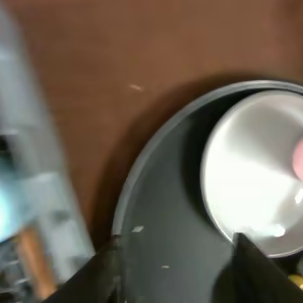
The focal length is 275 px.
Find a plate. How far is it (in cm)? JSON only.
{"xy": [256, 194], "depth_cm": 32.5}
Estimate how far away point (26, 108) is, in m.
0.21
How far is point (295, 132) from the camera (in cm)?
33.6
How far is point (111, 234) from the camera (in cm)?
27.7
